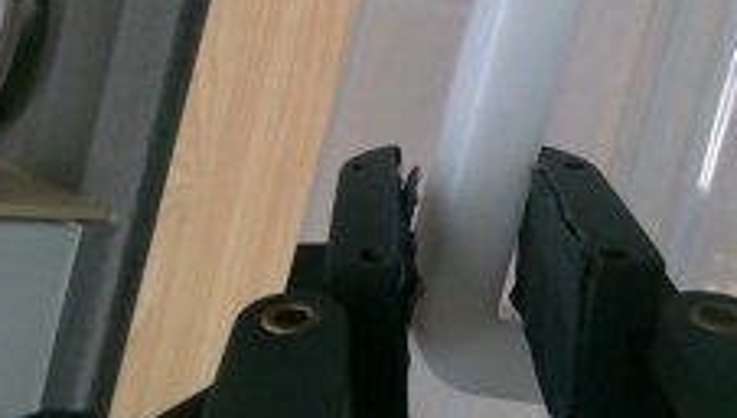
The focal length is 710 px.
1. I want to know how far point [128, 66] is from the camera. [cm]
153.5 cm
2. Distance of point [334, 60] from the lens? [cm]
39.8 cm
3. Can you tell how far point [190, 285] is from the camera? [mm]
455 mm
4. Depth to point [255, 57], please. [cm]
43.5 cm
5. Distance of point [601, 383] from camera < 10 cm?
yes
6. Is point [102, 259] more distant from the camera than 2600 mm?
no
